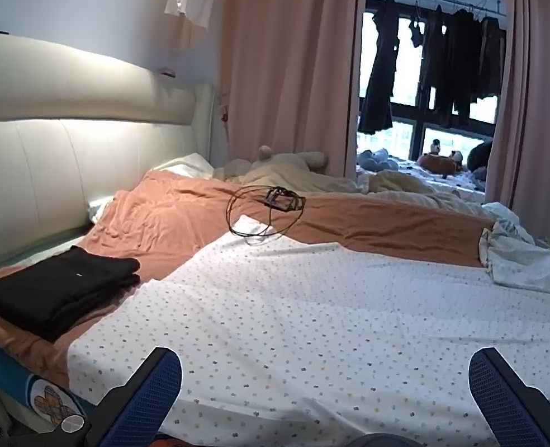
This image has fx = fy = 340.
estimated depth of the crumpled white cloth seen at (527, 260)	1087 mm
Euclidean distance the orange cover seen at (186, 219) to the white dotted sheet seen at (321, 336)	690 mm
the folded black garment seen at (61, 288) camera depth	565 mm
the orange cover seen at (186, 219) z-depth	1136 mm
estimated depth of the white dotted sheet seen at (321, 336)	607 mm
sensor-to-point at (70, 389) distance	465 mm
